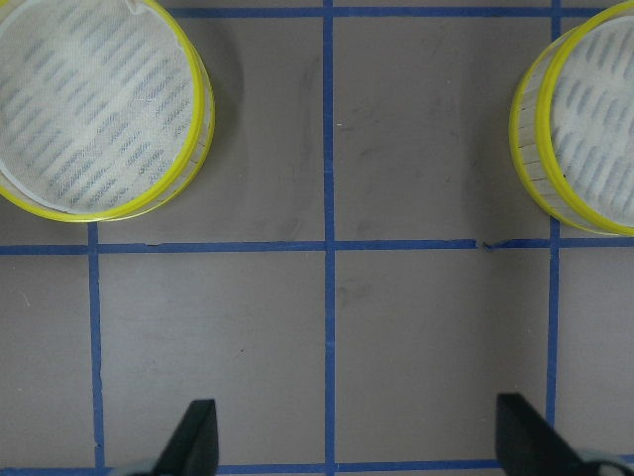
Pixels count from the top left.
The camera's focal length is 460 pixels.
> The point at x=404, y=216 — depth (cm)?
Depth: 47.7 cm.
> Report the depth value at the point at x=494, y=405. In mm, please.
Maybe 492 mm.
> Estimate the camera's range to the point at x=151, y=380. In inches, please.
The point at x=151, y=380 sits about 18.9 in away.
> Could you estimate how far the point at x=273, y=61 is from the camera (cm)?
Roughly 46.3 cm.
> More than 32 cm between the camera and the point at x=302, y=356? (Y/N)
Y
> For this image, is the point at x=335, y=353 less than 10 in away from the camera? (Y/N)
N
